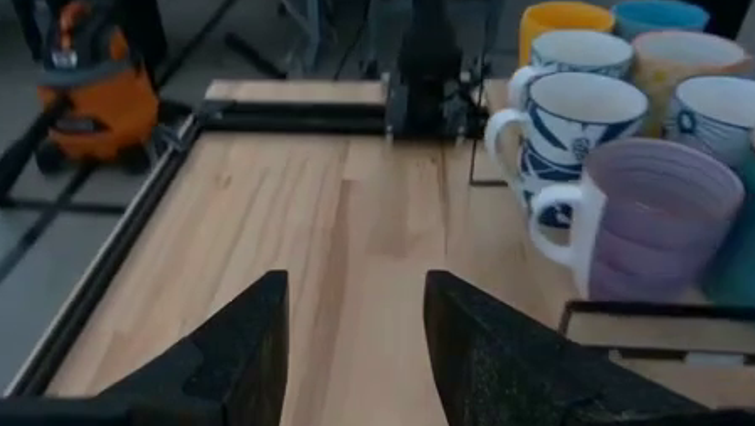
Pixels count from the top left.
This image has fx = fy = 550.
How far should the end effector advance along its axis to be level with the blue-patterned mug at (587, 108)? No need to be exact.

Looking down the gripper's axis, the fingertips are behind the blue-patterned mug at (587, 108) by 30 cm.

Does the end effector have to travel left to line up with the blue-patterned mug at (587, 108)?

no

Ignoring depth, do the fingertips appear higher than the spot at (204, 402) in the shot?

Yes.

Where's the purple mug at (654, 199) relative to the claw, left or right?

To line up with the purple mug at (654, 199), the gripper must shift right.

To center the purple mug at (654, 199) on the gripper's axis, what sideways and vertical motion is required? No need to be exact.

The in-plane displacement from the gripper axis to the purple mug at (654, 199) amounts to 20 cm right and 5 cm down.

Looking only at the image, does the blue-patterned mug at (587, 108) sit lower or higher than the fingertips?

The blue-patterned mug at (587, 108) is higher in the image.

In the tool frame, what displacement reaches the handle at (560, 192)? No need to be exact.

The fingertips will meet the handle at (560, 192) after a gripper-frame move of 15 cm right, 6 cm down and 24 cm forward.

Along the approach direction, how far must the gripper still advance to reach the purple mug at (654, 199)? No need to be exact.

The along-axis distance from the fingertips to the purple mug at (654, 199) works out to 22 cm.

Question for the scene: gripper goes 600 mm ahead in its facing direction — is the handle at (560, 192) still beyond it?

no

